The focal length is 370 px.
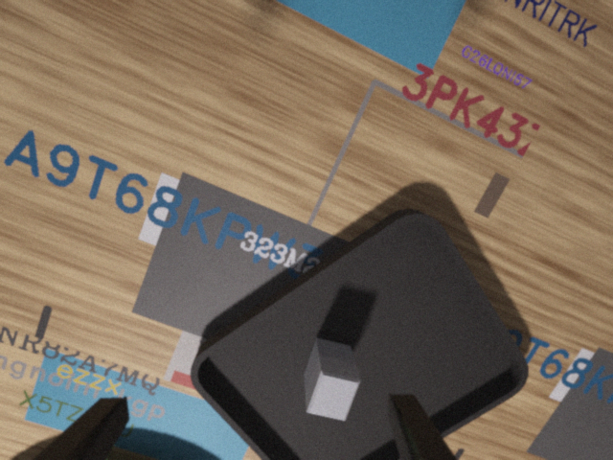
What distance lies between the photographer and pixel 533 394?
0.844 ft

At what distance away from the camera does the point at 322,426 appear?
0.251m

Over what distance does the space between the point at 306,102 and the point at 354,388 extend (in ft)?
0.521

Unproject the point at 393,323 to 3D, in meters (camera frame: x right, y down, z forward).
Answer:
(0.055, 0.059, 0.234)

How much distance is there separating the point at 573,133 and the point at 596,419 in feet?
0.679

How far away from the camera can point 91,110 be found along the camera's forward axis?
0.196m

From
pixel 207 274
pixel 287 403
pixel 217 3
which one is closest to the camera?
pixel 217 3

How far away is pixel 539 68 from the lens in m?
0.202

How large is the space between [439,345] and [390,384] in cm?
4.2

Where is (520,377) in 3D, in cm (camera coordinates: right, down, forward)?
(13.8, 9.4, 23.6)

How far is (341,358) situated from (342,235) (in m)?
0.073

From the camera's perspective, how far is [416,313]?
0.233m

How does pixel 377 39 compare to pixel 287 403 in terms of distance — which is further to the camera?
pixel 287 403

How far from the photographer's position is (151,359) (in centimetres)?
23.5

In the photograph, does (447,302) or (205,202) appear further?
(447,302)

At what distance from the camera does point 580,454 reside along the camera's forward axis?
0.273 m

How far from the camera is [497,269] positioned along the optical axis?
0.232 m
